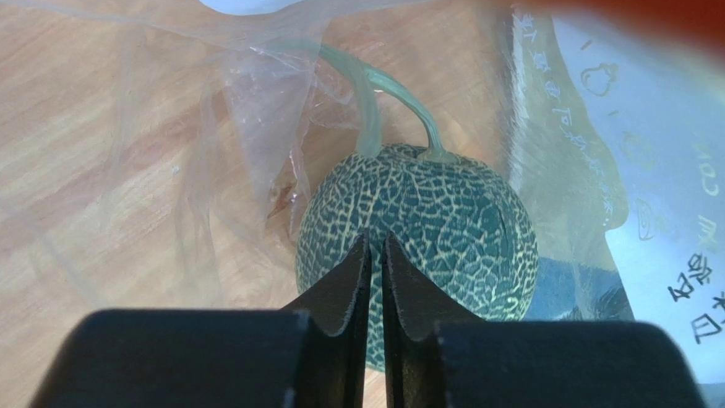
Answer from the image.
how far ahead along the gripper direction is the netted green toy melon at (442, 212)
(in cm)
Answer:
1.0 centimetres
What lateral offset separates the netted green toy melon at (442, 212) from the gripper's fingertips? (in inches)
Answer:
1.0 inches to the right
